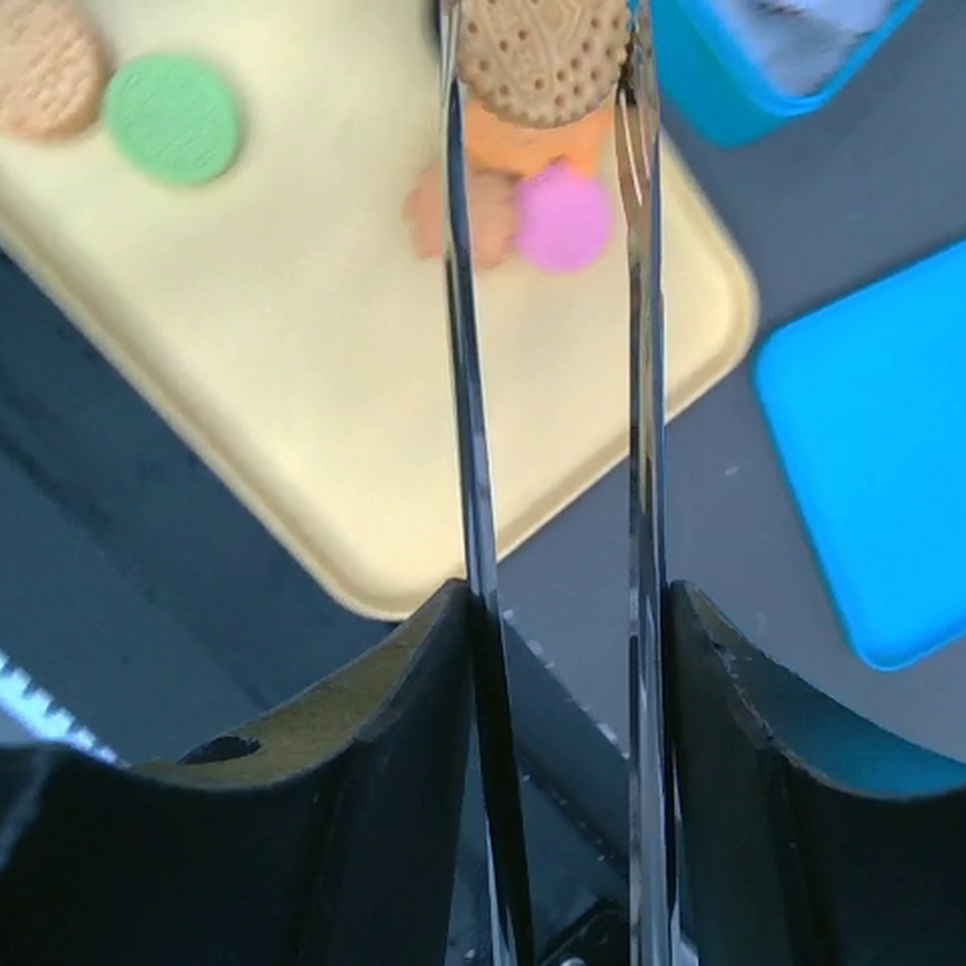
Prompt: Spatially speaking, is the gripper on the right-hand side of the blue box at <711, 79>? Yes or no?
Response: No

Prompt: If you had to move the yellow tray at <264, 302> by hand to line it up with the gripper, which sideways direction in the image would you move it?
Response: Right

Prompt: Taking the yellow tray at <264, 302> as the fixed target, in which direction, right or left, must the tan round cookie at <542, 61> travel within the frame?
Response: Left

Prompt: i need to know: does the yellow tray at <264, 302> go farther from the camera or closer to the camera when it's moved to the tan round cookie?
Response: Closer

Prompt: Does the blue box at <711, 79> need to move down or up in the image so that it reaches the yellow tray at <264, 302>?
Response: Down

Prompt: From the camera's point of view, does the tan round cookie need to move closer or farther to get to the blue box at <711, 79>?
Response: Farther

